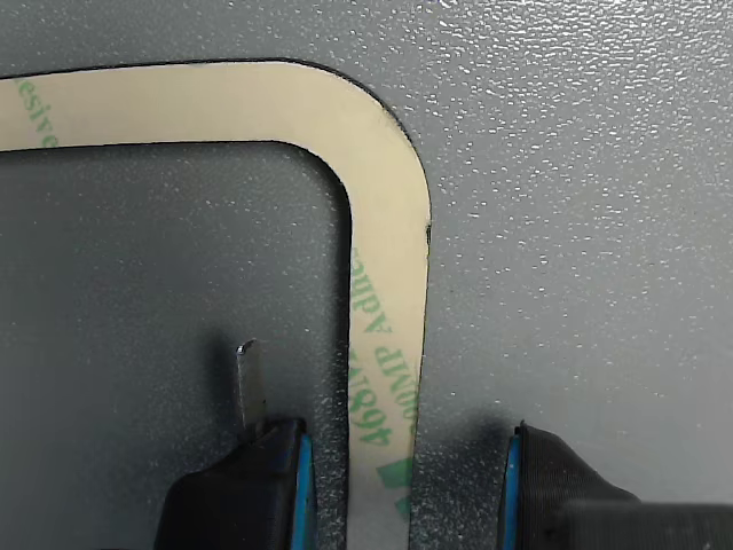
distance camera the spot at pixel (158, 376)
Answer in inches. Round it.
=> Somewhere near 5 in.
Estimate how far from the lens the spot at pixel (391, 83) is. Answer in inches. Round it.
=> Roughly 4 in.
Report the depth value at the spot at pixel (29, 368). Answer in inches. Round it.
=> That's 5 in.
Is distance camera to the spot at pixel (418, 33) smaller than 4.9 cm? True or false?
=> false
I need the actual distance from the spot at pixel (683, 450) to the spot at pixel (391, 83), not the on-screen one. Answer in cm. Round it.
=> Around 9 cm, point to point.
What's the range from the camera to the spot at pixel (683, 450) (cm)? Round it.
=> Depth: 14 cm.
